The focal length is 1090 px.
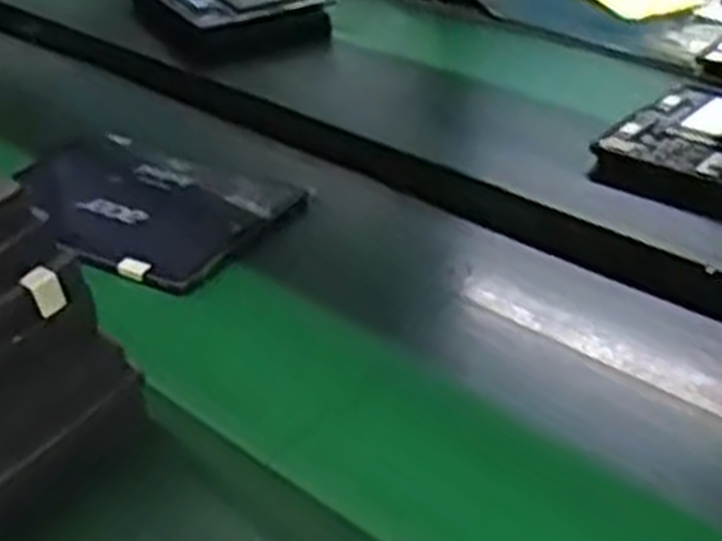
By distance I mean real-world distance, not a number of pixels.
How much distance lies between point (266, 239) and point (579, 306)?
0.237m

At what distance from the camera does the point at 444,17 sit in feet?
4.096

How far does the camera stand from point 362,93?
1.255 meters

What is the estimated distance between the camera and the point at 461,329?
0.743 meters

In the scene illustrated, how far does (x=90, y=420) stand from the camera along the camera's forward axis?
1.926 ft

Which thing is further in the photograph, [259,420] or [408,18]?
[408,18]

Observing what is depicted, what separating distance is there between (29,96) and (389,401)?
111.1cm

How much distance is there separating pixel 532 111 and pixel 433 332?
57.1 centimetres

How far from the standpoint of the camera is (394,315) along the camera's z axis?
0.757 m

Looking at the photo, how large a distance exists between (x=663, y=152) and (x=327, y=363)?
0.370m

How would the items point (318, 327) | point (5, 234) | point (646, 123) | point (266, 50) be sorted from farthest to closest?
point (266, 50), point (646, 123), point (318, 327), point (5, 234)

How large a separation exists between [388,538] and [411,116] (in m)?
0.765

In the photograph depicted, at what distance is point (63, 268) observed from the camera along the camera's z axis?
22.19 inches

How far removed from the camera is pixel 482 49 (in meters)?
1.245

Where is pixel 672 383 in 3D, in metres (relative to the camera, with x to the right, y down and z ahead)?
(0.190, 0.069, 0.679)

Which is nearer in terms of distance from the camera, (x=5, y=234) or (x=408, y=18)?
(x=5, y=234)

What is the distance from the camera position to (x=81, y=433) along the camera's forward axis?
1.917 feet

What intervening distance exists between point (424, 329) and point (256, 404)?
0.138 metres

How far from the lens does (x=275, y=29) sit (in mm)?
1196

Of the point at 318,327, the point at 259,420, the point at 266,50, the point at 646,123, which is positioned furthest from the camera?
the point at 266,50

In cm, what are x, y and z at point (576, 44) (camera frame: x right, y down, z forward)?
(24.1, -25.2, 123.2)

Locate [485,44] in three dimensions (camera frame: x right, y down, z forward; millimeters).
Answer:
(141, -256, 1245)

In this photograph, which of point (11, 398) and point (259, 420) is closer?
point (11, 398)
